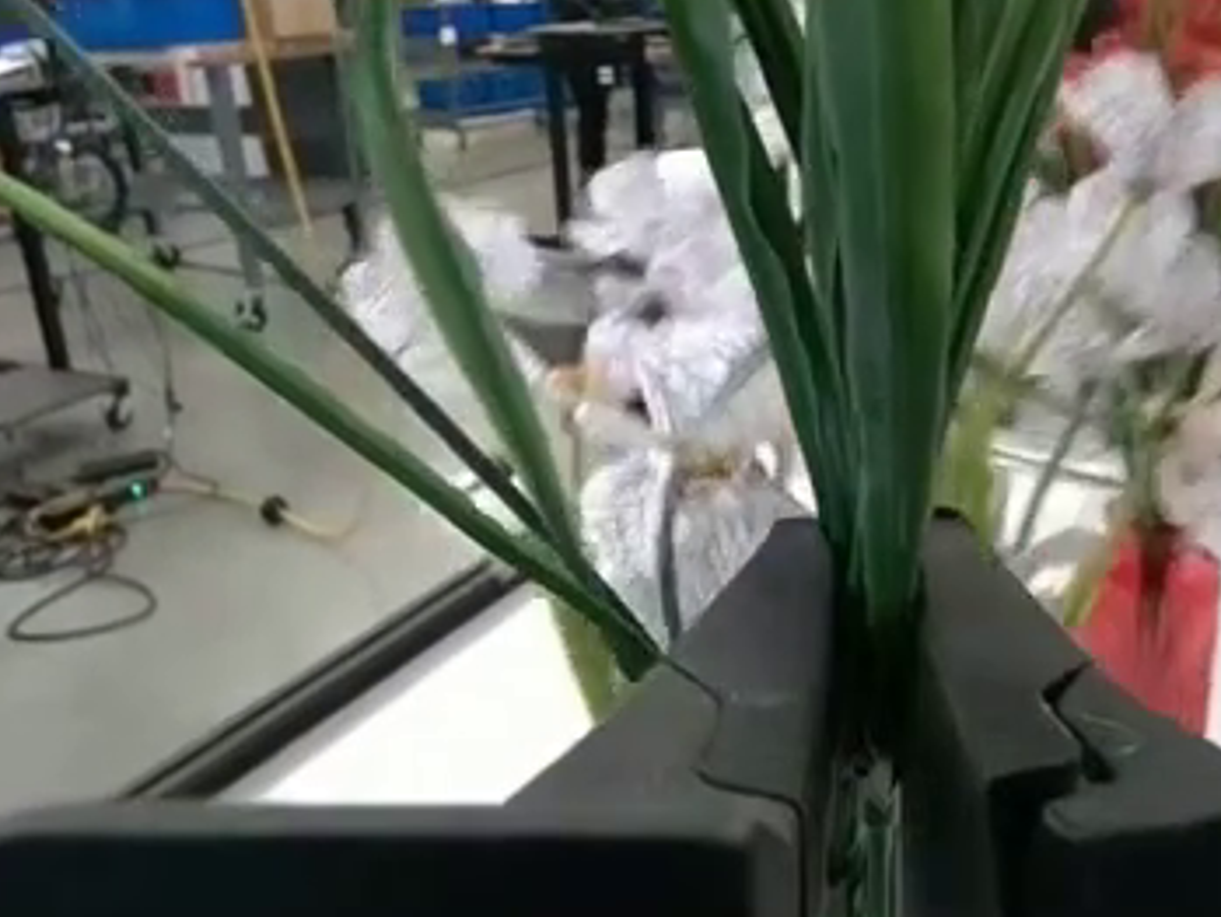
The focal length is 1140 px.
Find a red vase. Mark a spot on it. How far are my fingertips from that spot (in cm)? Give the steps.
Where the fingertips would meet: pixel (843, 569), depth ≈ 11.0 cm
Red vase: pixel (1159, 621), depth ≈ 41.2 cm
Forward = object depth - fingertip depth = 41.2 - 11.0 = 30.2 cm
Right of the fingertips ≈ 14.4 cm
Down from the fingertips ≈ 7.2 cm
Distance = sqrt(forward^2 + right^2 + down^2) = sqrt(30.2^2 + 14.4^2 + 7.2^2) = 34.2 cm
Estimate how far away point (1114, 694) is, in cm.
7.1
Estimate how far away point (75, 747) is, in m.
1.988
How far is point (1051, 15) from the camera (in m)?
0.097
